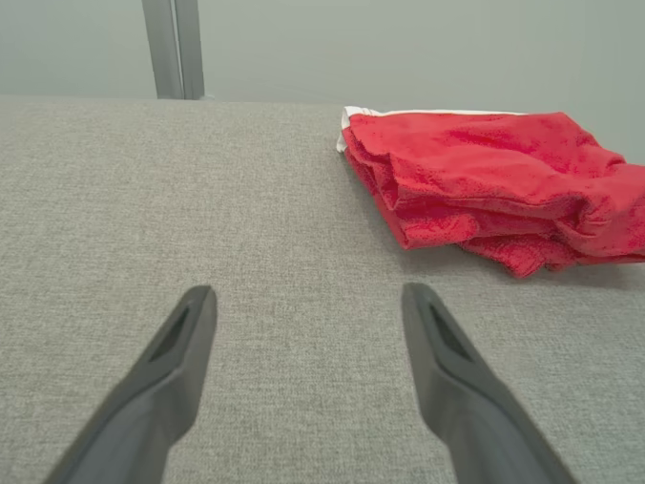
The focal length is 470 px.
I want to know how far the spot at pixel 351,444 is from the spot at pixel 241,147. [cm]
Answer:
21.6 cm
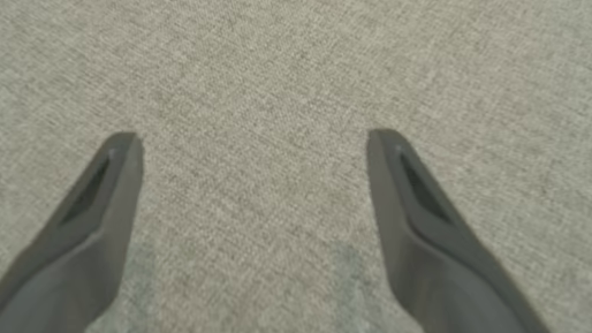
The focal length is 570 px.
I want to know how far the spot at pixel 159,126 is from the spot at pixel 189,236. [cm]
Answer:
3.1 cm
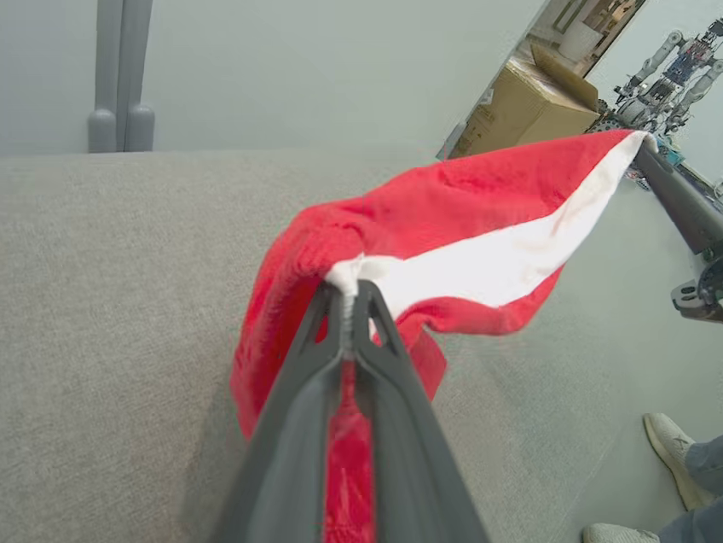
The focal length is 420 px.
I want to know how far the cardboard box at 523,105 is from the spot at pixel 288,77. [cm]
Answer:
68.5 cm
